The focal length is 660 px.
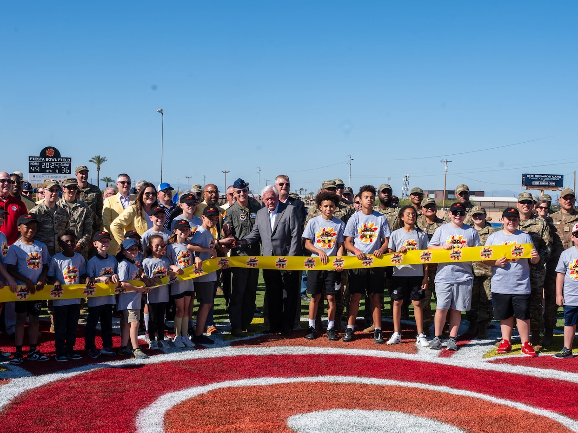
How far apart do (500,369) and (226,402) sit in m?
3.74

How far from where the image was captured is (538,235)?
9.64 m

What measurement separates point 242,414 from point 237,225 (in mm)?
4837

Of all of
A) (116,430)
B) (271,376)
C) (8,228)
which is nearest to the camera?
(116,430)

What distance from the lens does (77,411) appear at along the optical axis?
6.04 metres

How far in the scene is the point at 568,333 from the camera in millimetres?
8932

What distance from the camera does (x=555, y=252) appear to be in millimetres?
9987

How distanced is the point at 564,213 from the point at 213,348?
608 centimetres

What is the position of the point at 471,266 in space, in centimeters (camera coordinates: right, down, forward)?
(260, 72, 953)

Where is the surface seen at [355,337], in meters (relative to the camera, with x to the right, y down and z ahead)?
(1.00, 1.85, 10.05)

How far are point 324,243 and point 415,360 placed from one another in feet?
7.04

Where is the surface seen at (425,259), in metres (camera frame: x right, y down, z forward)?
(1.92, 0.62, 9.41)

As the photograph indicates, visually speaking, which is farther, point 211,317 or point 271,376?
point 211,317

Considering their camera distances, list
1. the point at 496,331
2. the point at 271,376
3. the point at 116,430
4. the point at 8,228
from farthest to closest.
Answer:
the point at 496,331 → the point at 8,228 → the point at 271,376 → the point at 116,430

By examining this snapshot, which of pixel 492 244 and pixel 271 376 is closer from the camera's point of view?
pixel 271 376

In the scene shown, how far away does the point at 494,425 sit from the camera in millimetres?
6001

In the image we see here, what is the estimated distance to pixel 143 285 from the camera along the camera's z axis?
851 cm

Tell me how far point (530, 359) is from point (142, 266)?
5.29m

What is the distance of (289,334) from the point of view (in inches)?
399

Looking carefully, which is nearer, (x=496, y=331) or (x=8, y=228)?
(x=8, y=228)

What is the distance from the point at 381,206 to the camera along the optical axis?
37.3ft

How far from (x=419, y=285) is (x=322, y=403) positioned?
3.52 m

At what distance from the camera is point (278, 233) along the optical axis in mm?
9997
